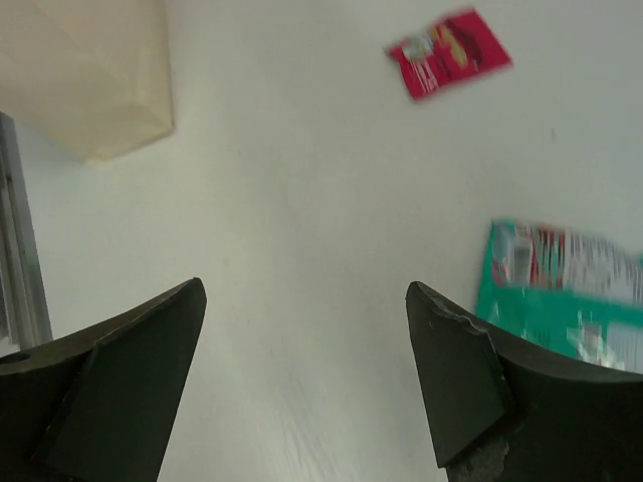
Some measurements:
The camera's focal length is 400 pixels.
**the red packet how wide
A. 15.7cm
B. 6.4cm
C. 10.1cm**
C.

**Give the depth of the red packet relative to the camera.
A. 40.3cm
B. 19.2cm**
A.

